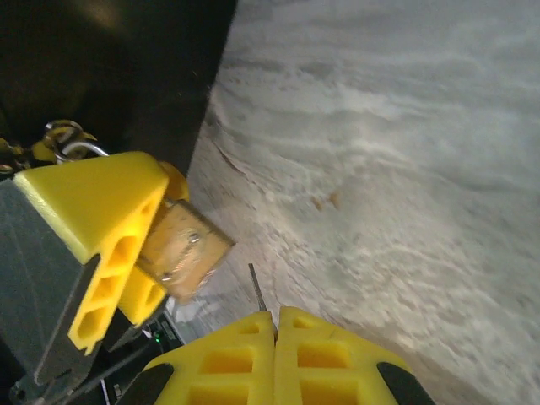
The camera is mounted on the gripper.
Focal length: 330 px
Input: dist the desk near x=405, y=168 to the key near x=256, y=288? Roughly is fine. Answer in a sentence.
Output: The distance is about 93 mm.
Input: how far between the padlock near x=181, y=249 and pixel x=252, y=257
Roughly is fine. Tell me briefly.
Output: Best guess: 44 mm.
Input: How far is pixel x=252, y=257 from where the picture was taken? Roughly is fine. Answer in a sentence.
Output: Its depth is about 139 mm.
